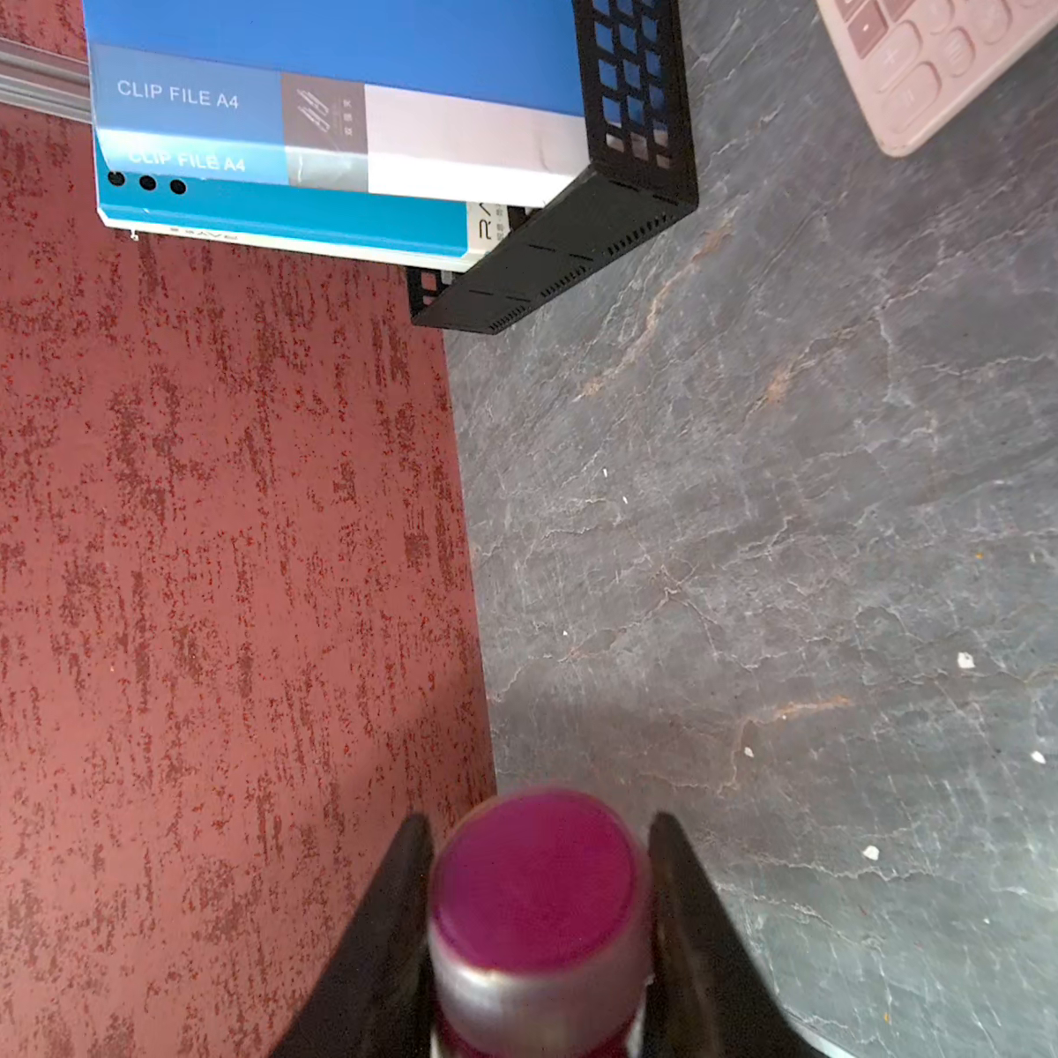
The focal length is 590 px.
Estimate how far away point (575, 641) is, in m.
0.513
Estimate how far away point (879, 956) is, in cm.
32.1
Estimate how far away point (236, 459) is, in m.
0.588
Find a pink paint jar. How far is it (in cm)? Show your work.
Pixel: (540, 872)
Edge pixels: (428, 923), (649, 923)
Size in pixels = 649 − 428 = 221 px
Real size ≈ 2.9 cm
Distance = focal length × real size / size in pixels = 590 × 2.9 / 221 = 7.7 cm
